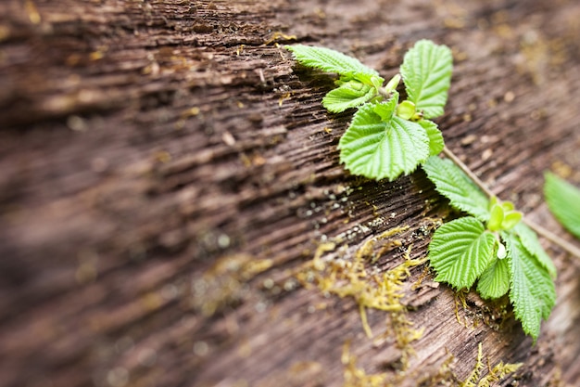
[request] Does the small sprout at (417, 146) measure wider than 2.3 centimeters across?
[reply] yes
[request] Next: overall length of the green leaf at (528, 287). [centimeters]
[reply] around 3.1 centimeters
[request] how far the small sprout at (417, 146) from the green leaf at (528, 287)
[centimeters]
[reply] around 5.3 centimeters
